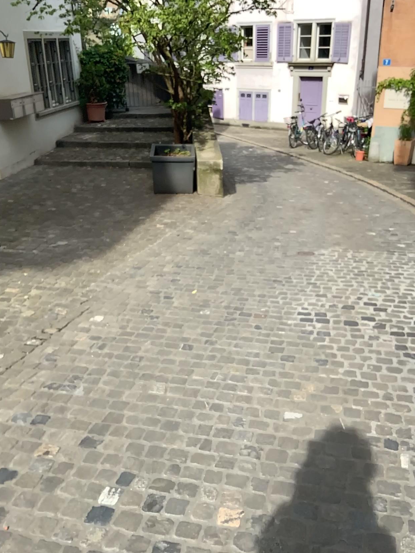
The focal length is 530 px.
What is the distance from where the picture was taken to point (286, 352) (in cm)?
328

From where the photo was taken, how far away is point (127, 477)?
2228 millimetres

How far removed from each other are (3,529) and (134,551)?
0.51m

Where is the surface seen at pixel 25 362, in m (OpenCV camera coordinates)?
(-1.09, 0.52, 3.20)

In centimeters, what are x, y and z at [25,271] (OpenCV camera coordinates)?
(-159, -5, 469)

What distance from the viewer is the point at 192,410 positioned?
8.82ft

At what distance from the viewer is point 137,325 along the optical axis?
3.68 meters

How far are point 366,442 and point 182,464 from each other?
84cm

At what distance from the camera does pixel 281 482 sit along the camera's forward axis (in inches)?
85.5

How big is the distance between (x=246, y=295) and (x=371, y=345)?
3.78 feet

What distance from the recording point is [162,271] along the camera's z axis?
4.78 metres

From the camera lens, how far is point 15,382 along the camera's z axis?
9.80ft

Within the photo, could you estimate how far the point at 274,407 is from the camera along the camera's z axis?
2.70 metres

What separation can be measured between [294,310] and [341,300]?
1.45 feet

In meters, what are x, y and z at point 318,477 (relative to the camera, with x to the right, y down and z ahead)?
(0.46, 0.83, 2.19)

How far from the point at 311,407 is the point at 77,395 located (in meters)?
1.23

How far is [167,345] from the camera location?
3.39 metres
